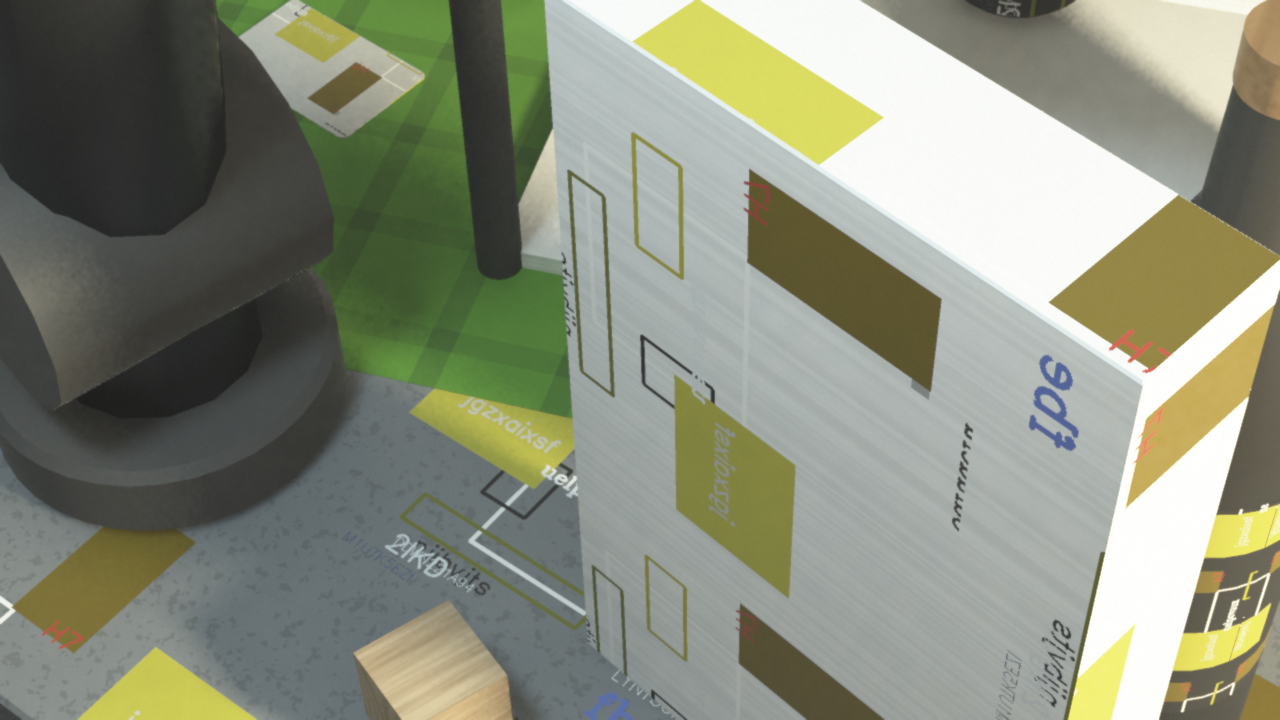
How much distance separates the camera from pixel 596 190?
63.4 cm

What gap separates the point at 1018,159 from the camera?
21.57 inches

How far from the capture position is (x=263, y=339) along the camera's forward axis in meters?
0.88

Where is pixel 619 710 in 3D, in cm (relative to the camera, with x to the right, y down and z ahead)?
(-0.7, 12.4, 80.5)

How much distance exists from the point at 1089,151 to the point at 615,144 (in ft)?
0.43

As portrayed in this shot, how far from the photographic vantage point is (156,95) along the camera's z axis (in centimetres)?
72.1

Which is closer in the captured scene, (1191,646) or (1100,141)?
(1191,646)

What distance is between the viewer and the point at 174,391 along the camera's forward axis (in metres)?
0.84

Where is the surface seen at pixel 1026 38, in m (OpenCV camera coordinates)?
(0.174, -0.145, 1.023)

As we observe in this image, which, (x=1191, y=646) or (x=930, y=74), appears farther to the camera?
(x=1191, y=646)

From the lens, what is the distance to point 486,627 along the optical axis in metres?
0.83

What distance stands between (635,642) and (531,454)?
118 millimetres

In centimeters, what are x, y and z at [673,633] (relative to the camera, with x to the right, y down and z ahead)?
(1.1, 9.2, 76.2)

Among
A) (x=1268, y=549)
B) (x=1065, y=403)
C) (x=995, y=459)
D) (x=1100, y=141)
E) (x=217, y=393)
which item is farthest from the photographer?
(x=1100, y=141)

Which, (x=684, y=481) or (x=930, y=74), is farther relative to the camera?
(x=684, y=481)

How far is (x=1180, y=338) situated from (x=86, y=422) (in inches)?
18.71

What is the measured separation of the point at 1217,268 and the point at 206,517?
1.487 feet

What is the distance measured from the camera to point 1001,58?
1014mm

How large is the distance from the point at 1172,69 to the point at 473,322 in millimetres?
334

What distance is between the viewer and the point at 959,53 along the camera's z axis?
101.7 centimetres

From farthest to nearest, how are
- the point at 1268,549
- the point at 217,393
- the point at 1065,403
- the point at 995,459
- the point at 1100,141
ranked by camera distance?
the point at 1100,141 → the point at 217,393 → the point at 1268,549 → the point at 995,459 → the point at 1065,403

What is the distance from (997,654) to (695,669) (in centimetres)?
17.4

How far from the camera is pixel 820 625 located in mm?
680
